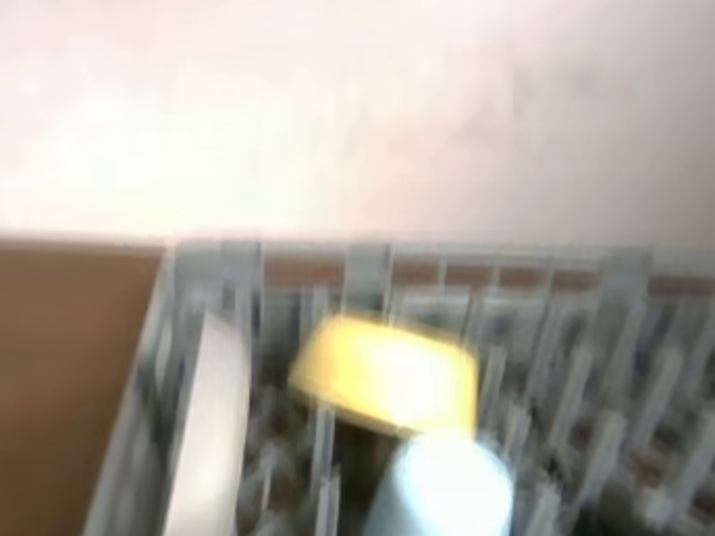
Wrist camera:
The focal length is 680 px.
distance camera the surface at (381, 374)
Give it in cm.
Approximately 37.6 centimetres.
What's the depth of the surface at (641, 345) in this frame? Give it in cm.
About 52.7 centimetres.
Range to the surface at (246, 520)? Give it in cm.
Around 39.5 centimetres.
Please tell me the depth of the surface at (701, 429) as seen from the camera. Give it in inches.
Its depth is about 17.9 inches.
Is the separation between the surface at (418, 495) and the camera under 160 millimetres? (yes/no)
no
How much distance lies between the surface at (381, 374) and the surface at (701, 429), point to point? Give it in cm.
approx 21.7 centimetres
